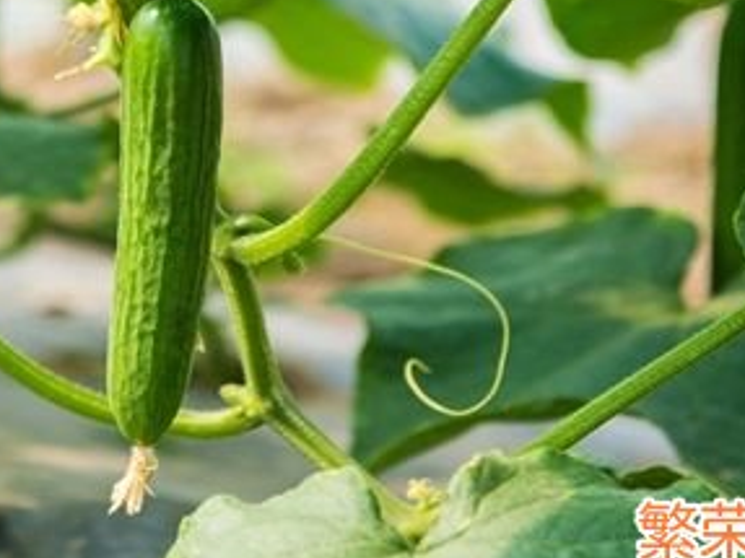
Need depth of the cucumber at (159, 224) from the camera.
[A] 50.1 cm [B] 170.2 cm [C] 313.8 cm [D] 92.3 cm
[D] 92.3 cm
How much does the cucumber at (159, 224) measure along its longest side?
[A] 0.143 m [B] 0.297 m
[A] 0.143 m
